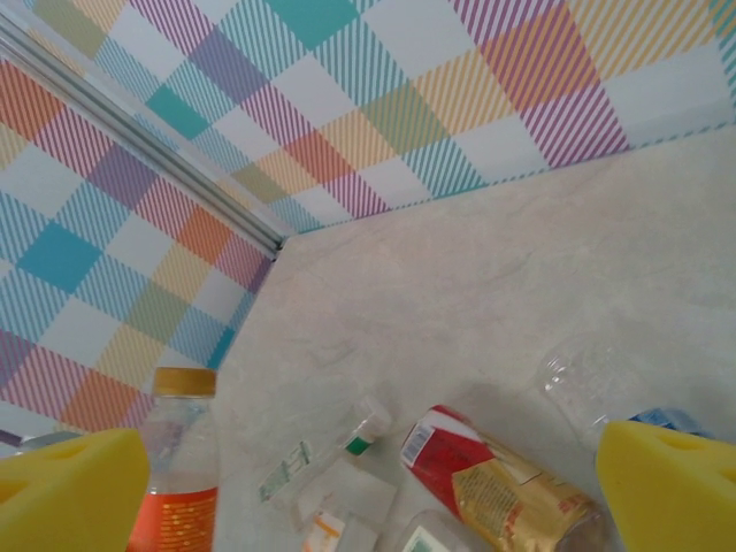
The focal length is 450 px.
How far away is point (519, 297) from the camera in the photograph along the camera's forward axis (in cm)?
45.0

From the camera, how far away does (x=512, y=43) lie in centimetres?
42.8

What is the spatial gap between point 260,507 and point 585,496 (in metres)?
0.381

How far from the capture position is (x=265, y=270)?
38.24 inches

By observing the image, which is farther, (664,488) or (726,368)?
(726,368)

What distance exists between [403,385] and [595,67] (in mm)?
364

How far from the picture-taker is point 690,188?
1.286ft

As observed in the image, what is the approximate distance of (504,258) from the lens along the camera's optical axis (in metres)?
0.492

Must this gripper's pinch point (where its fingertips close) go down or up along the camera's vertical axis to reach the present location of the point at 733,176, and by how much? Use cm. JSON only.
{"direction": "up", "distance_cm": 11.9}

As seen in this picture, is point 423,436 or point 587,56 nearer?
point 423,436

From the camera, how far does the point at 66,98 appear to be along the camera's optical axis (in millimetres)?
731

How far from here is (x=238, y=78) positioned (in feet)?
1.983

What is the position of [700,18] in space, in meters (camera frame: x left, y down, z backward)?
(-0.268, -0.205, -0.356)

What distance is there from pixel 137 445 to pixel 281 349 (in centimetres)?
60.8

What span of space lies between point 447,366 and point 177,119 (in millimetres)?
590

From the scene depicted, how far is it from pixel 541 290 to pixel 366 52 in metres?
0.317

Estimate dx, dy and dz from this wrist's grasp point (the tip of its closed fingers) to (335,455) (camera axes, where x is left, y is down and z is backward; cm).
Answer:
(2.8, 13.7, -34.3)

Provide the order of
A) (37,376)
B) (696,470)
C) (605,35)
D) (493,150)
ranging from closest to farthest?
(696,470) < (605,35) < (493,150) < (37,376)

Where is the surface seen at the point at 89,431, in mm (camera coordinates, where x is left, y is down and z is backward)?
(439, 248, -719)

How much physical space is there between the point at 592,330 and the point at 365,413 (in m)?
0.221

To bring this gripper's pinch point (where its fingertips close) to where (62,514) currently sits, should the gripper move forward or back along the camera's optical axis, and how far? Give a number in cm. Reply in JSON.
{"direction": "back", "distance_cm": 2.3}

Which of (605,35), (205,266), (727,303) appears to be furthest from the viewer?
(205,266)

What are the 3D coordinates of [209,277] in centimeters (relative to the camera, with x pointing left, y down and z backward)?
(29.9, 0.0, -88.3)

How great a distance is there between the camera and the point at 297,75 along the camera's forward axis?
561 millimetres

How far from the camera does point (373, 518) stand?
395mm

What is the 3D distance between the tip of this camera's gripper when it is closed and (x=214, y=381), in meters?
0.234
